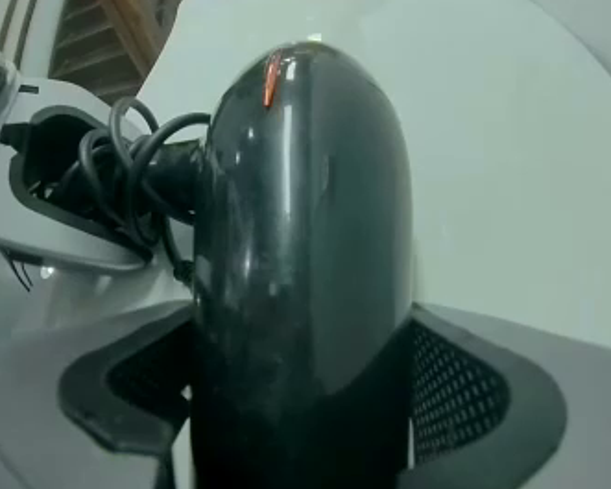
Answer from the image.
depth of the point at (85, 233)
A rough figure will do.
About 12 centimeters from the camera.

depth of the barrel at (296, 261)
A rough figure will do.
About 8 centimeters from the camera.

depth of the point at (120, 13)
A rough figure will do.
About 82 centimeters from the camera.

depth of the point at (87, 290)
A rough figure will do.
About 17 centimeters from the camera.

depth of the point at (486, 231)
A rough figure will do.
About 14 centimeters from the camera.

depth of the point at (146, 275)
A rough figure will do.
About 17 centimeters from the camera.

